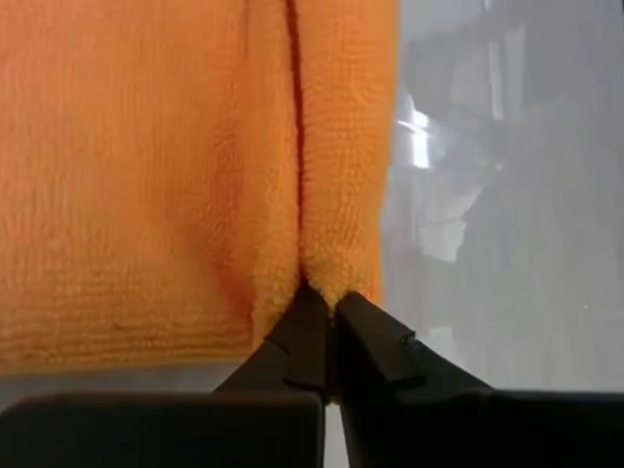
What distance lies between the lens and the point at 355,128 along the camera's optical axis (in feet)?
0.36

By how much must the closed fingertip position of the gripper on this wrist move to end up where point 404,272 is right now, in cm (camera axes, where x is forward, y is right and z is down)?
(3.2, 2.7, -0.8)

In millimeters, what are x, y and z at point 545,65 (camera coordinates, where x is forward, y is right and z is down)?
(223, 120, -87)

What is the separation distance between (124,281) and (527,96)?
200 millimetres

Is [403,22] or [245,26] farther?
[403,22]

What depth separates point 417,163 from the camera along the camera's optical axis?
153mm

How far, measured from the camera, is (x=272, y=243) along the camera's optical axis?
0.10 meters

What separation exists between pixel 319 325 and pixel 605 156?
24.4 cm

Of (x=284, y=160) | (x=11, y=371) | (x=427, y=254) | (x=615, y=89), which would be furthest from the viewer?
(x=615, y=89)

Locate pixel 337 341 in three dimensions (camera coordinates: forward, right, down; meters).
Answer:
(0.088, 0.005, 0.022)

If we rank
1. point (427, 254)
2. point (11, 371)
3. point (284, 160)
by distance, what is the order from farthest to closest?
point (427, 254) > point (284, 160) > point (11, 371)

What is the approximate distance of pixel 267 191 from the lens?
0.353ft

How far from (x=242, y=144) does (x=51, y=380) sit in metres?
0.07

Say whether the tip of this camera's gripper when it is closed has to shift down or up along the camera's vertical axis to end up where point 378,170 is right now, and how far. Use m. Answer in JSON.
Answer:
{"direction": "up", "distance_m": 0.037}

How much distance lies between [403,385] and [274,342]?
2.3 cm

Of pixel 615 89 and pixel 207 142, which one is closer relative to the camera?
pixel 207 142

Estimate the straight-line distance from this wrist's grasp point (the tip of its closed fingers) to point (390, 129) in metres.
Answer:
0.05

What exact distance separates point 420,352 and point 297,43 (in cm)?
8.8

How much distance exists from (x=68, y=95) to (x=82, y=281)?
0.147 ft

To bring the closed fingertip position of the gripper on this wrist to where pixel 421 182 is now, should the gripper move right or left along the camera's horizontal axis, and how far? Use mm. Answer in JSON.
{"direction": "right", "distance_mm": 36}

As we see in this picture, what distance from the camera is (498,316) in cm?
16.9

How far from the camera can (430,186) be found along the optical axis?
0.511 feet

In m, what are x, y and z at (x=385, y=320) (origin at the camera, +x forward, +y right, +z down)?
(0.083, 0.014, 0.017)

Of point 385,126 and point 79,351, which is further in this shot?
point 385,126

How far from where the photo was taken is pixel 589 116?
0.24 metres

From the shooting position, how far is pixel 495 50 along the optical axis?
197 mm

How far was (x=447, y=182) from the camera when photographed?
6.38 inches
